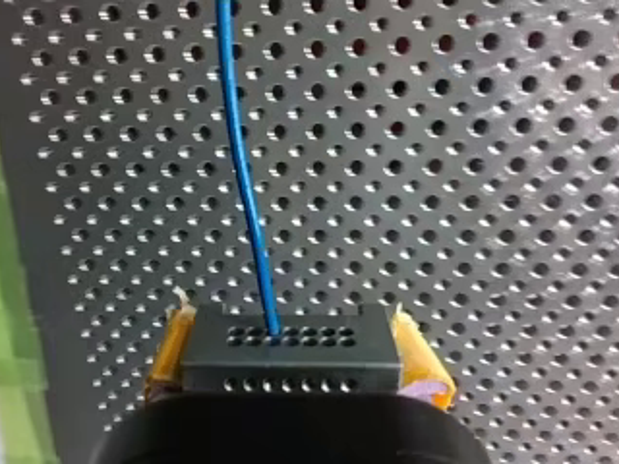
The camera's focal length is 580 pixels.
distance camera point (206,188)
Give it in inches. Format: JSON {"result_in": 12.6}
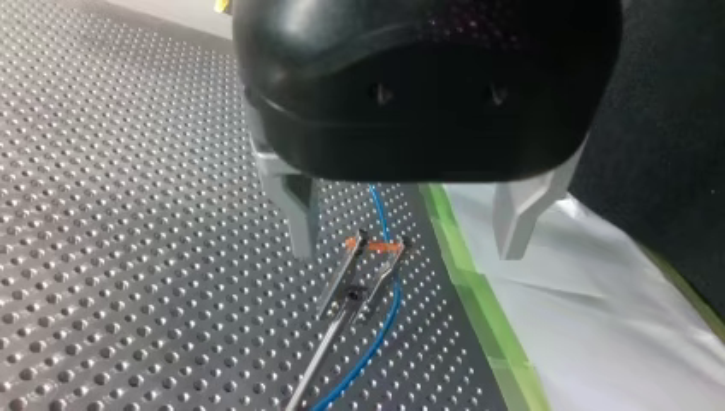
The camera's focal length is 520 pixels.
distance camera point (358,297)
Give it in inches. Format: JSON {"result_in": 11.5}
